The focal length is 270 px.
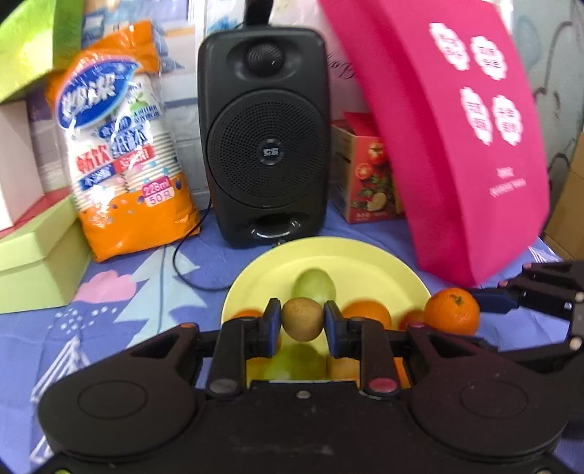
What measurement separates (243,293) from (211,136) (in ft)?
0.469

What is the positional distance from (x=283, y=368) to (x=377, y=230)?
216 millimetres

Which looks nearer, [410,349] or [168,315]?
[410,349]

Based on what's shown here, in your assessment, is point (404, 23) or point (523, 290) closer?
point (523, 290)

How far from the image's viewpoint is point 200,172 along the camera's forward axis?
35.8 cm

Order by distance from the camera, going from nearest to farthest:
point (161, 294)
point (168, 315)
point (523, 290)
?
point (523, 290), point (168, 315), point (161, 294)

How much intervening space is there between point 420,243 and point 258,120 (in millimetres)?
200

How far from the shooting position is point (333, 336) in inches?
4.25

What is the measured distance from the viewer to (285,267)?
0.268 meters

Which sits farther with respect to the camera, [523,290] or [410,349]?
[523,290]

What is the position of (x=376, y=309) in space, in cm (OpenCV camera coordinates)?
(5.6, 5.2, 19.5)

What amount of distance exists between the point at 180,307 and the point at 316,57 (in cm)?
26.0

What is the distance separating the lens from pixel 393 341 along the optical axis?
0.307 ft

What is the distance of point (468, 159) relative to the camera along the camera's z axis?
221 mm

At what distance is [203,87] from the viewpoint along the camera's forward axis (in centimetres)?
20.0

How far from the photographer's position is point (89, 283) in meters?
0.235

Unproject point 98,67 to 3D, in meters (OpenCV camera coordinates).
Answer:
(-0.213, -0.181, 0.179)

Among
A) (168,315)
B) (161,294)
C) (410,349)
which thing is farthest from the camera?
(161,294)

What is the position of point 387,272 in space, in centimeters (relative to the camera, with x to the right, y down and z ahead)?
(8.6, 3.2, 26.0)

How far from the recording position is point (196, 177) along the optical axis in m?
0.359

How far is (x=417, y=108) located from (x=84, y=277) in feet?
1.294

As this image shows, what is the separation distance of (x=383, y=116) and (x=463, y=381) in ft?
0.862

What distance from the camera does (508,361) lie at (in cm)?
5.7
